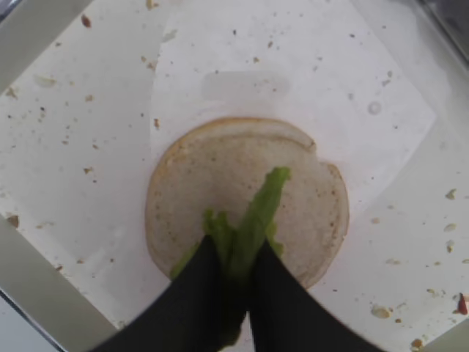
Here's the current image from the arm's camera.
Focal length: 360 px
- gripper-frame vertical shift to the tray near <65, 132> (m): up by 0.026
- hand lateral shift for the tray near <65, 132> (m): left by 0.080
